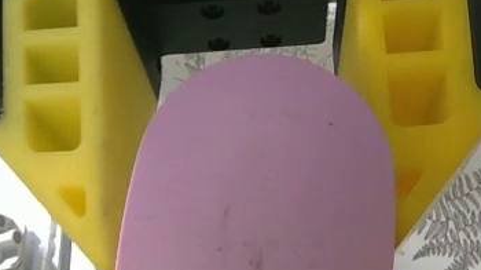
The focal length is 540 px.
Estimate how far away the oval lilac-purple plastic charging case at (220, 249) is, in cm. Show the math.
Real span ≈ 3.9 cm
Edge pixels: (118, 249), (393, 249)
Span in pixels = 393 − 118 = 275 px
Distance from the camera = focal length × real span / span in pixels = 540 × 3.9 / 275 = 7.7 cm
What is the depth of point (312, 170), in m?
0.08
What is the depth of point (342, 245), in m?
0.07
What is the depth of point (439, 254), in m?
0.31
